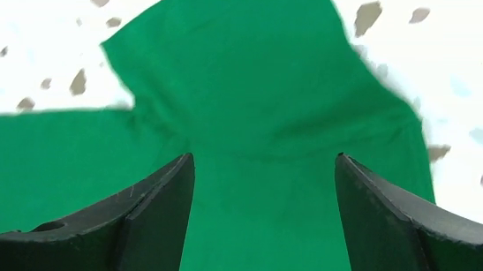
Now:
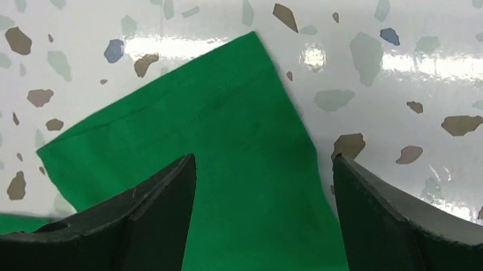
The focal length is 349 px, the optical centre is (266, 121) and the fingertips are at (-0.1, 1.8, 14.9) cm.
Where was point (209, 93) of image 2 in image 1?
out of view
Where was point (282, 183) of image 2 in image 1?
[312, 51]
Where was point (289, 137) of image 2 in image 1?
[318, 11]
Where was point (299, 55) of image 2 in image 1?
out of view
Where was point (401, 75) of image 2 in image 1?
out of view
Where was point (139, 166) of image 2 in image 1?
[190, 48]
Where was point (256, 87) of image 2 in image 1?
out of view
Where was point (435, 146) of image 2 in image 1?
[441, 6]
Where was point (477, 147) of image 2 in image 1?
[475, 3]
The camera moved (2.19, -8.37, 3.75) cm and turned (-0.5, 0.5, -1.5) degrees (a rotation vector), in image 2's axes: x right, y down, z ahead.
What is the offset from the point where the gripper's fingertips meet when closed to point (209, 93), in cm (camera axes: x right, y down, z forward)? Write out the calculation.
In image 1: out of view, so can't triangulate
Depth by eye ≈ 19.8 cm
Right of the camera = (x - centre x) * depth / focal length = (209 - 266) * 19.8 / 349 = -3.2 cm
Down from the camera = (y - centre y) * depth / focal length = (93 - 121) * 19.8 / 349 = -1.6 cm
Offset = (right, down, depth) - fingertips = (-3.2, -1.6, 19.8) - (-0.1, 1.8, 14.9) = (-3.1, -3.4, 4.9) cm
Between the fingers? no
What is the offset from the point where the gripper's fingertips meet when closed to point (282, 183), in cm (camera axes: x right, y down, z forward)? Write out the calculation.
In image 1: (312, 51)
Lens distortion: small
With the camera's turn undone = (312, 51) rotated by (0.5, -0.5, 1.5) degrees = (311, 49)
Shift in y = 49 - 183 = -134 px
Pixels from centre = 49 - 121 = -72 px
Depth = (focal length * move down - pixels from centre * move ahead) / shift = (349 * (-8.37) - (-72) * 3.75) / (-134) = (-2921.13 - (-270)) / (-134) = -2651.13 / (-134) = 19.8 cm
Right of the camera = (x - centre x) * depth / focal length = (282 - 266) * 19.8 / 349 = 0.9 cm
Down from the camera = (y - centre y) * depth / focal length = (183 - 121) * 19.8 / 349 = 3.5 cm
Offset = (right, down, depth) - fingertips = (0.9, 3.5, 19.8) - (-0.1, 1.8, 14.9) = (1.0, 1.7, 4.9) cm
Between the fingers? no
